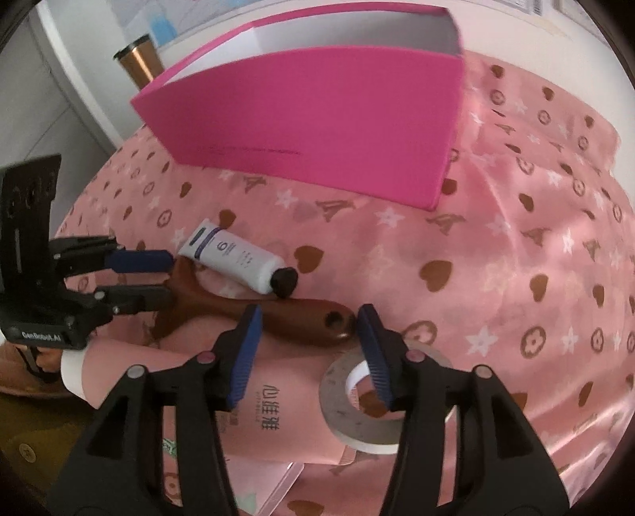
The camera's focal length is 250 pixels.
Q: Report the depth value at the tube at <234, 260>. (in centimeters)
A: 14.0 centimeters.
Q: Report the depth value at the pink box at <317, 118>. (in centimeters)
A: 12.4 centimeters.
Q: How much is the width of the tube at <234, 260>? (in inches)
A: 1.0 inches.
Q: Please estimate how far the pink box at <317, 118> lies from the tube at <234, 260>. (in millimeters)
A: 95 millimeters.
